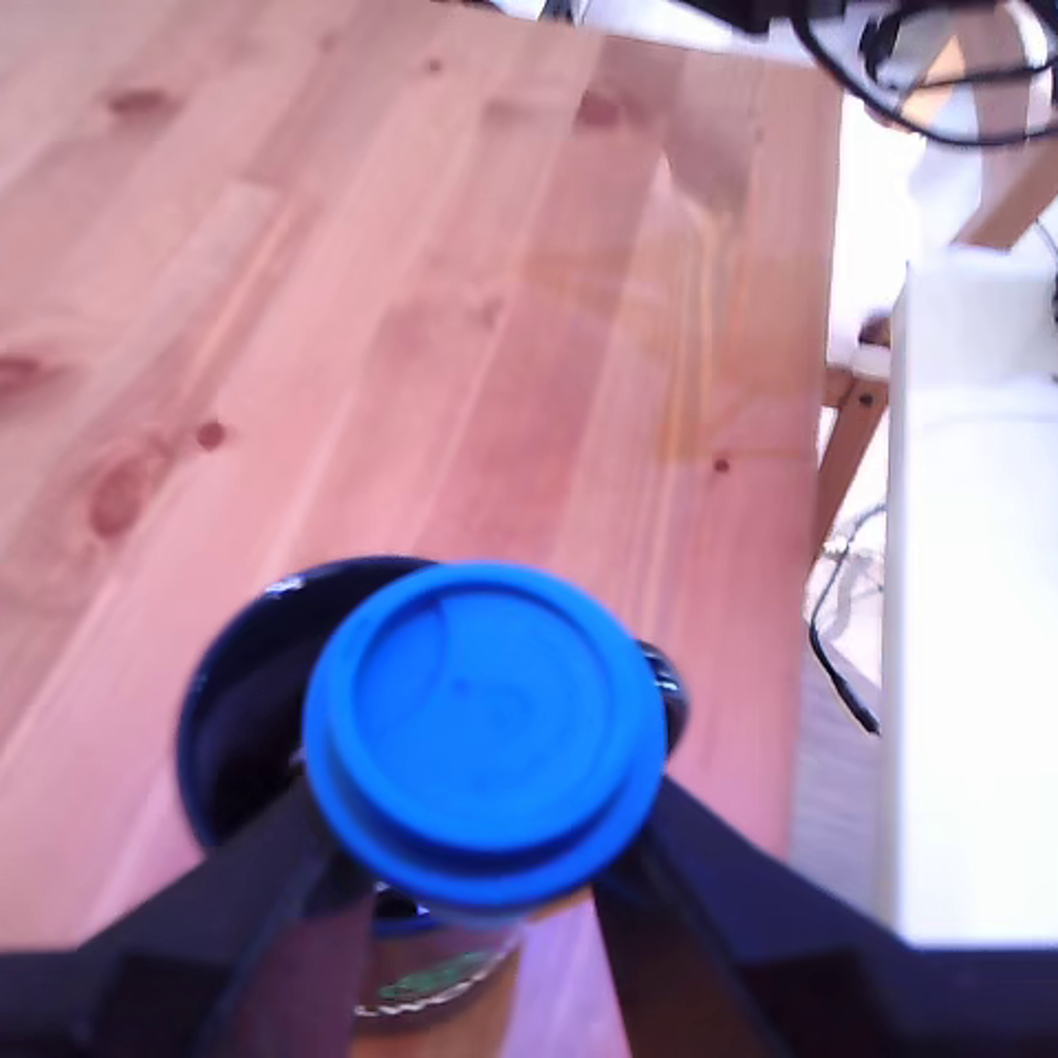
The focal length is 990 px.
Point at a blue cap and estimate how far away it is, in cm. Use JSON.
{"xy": [486, 717], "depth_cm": 9.7}
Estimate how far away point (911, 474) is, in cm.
35.9
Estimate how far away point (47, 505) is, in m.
0.346
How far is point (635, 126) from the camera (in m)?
0.501
